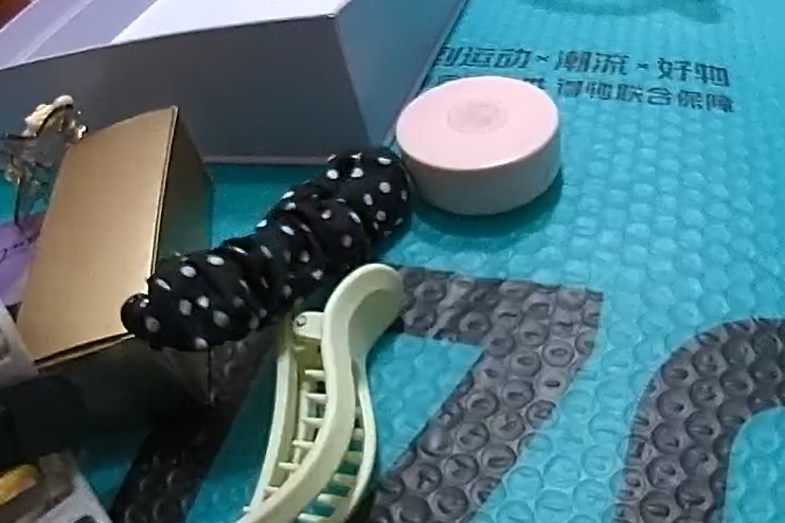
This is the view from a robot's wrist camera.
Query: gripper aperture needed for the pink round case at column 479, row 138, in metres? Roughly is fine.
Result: 0.05 m
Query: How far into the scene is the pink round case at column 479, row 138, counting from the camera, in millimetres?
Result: 181 mm
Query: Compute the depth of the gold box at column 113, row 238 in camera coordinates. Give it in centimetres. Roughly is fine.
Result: 16 cm
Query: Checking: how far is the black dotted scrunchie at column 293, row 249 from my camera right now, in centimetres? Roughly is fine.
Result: 16 cm
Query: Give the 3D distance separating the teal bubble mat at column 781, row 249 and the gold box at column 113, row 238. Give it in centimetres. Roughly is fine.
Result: 19 cm
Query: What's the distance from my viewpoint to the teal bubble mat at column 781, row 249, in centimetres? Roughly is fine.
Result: 16 cm
